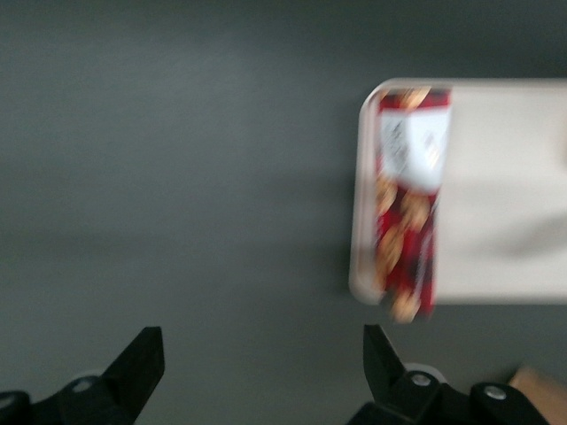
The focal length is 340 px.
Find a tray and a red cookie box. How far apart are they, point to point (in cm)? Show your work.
Tray: at (496, 257), depth: about 44.2 cm
Red cookie box: at (407, 199), depth: about 34.7 cm
Difference in the image plane: about 16.5 cm
Depth difference = 44.2 - 34.7 = 9.5 cm
Straight-line distance = sqrt(difference in the image plane^2 + depth difference^2) = sqrt(16.5^2 + 9.5^2) = 19.0 cm
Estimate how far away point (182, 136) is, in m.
0.397
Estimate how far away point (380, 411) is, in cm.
8.4
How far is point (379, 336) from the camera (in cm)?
13.0
